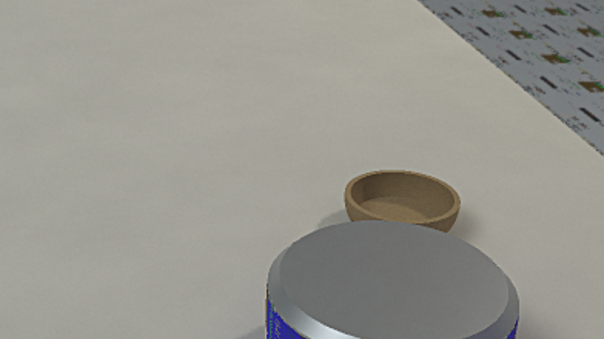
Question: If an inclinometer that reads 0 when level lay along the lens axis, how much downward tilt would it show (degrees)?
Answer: 26

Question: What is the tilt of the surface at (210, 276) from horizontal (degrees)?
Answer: 0

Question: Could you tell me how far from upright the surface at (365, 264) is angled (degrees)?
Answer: 90

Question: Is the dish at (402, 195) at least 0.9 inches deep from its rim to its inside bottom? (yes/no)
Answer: no

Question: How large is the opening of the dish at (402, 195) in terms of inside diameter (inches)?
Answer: 1.8

